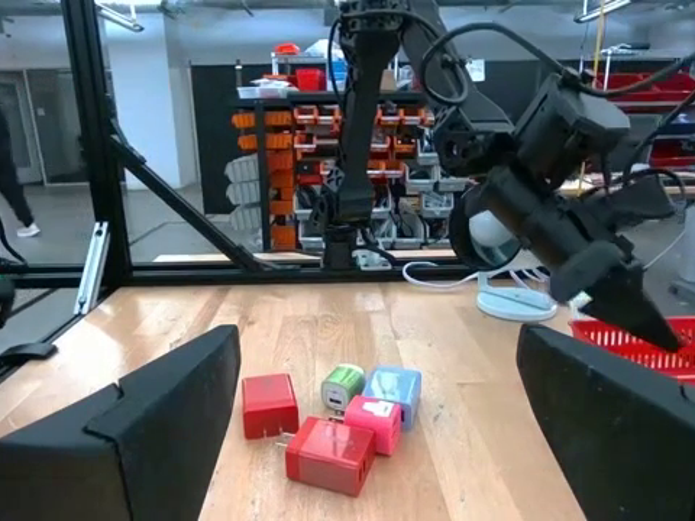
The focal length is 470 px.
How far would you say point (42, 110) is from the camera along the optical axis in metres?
4.576

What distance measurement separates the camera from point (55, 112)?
4575 mm

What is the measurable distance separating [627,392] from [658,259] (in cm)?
385.8

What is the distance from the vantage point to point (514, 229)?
0.431 metres

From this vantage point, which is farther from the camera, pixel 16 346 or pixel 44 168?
pixel 44 168

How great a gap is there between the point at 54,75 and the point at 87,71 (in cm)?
486.7

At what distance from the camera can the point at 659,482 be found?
0.067 meters

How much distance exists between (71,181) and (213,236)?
4.897 metres

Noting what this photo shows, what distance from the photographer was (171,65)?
4.696 metres

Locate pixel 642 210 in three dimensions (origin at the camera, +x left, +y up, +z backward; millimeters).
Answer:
(-239, 41, -385)

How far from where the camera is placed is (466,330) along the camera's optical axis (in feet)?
1.885

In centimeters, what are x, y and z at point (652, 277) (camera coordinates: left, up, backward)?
(-200.1, -10.9, -312.1)

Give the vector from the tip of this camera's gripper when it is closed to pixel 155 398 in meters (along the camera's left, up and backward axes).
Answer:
(0.035, -0.002, 0.042)

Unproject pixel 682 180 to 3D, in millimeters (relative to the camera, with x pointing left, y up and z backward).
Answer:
(-1650, 396, -2341)

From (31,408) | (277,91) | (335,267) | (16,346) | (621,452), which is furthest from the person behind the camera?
(277,91)

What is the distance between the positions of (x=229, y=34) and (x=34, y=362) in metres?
4.790

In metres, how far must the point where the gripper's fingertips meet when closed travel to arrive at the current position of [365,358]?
0.409

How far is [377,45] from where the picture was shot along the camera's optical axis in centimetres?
58.1

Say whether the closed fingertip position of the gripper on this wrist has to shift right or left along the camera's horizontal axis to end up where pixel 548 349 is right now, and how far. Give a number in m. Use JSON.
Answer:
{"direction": "right", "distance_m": 0.033}

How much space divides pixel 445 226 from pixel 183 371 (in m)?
2.266

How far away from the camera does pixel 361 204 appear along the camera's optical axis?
71.8cm

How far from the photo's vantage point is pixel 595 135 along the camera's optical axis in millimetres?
363

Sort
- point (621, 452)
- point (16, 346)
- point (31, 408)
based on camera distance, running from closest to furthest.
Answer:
point (621, 452)
point (31, 408)
point (16, 346)

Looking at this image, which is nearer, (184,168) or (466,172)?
(466,172)

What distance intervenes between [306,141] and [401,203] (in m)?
0.648

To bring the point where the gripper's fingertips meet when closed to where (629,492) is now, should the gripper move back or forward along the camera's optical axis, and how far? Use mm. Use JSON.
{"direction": "back", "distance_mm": 37}

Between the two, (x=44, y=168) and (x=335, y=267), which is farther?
(x=44, y=168)
